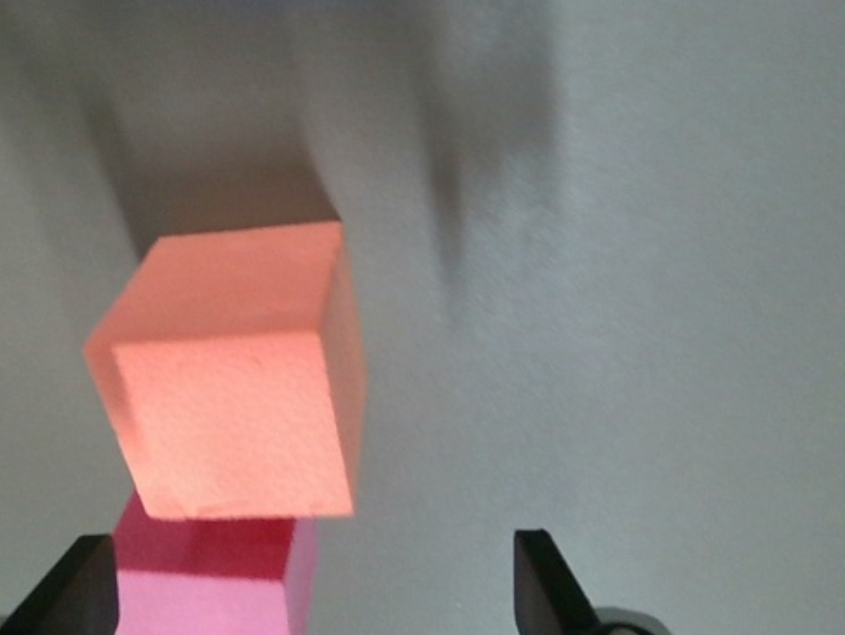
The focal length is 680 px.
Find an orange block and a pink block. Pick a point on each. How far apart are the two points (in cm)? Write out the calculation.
Orange block: pixel (227, 361), depth: about 15.9 cm
Pink block: pixel (211, 592), depth: about 20.5 cm
Difference across the image: about 7.7 cm
Depth difference = 20.5 - 15.9 = 4.6 cm
Straight-line distance = sqrt(difference across the image^2 + depth difference^2) = sqrt(7.7^2 + 4.6^2) = 9.0 cm
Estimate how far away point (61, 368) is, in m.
0.24
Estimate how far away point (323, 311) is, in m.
0.16
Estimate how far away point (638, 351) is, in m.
0.22
